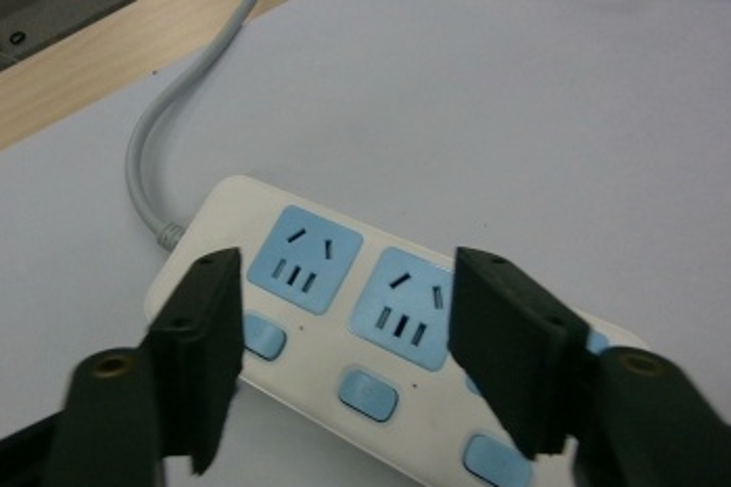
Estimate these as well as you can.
The longest visible dimension of the blue switch near [366, 393] is 1.8 cm.
To fit around the blue switch near [366, 393], the fingers should spread 1.1 cm.
